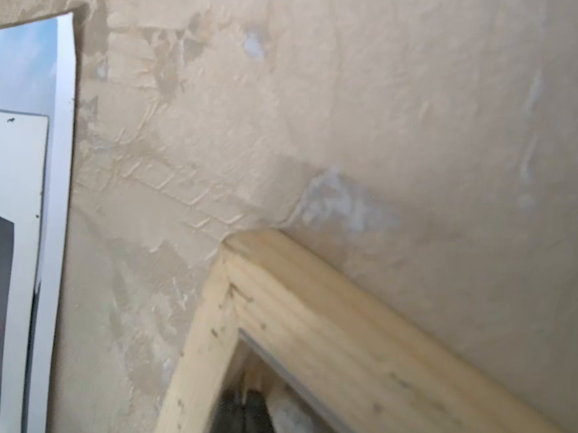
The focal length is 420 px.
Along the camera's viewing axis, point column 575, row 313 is 7.4 centimetres out.
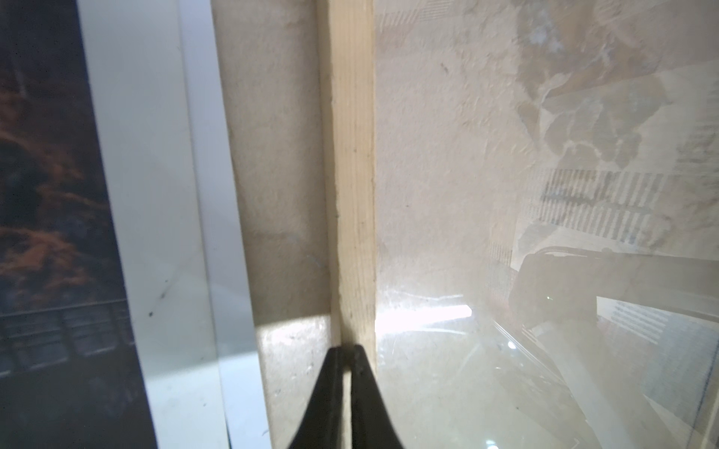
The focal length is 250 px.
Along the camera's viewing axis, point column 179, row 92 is 8.2 centimetres out.
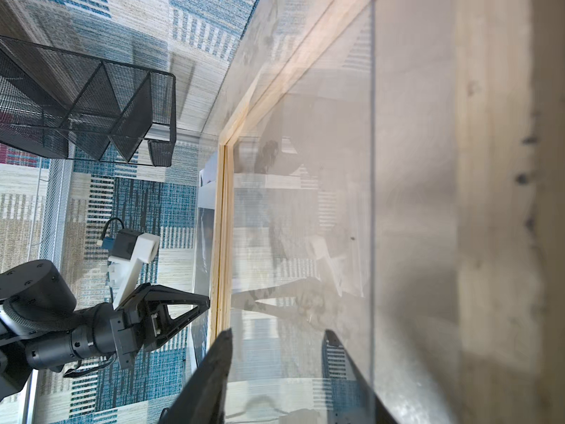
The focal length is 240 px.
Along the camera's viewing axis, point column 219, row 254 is 34.7 centimetres out.
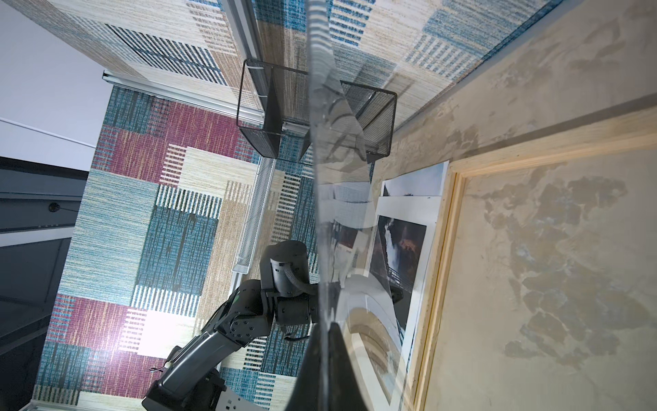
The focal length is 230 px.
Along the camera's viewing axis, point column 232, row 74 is 60.4 centimetres out.
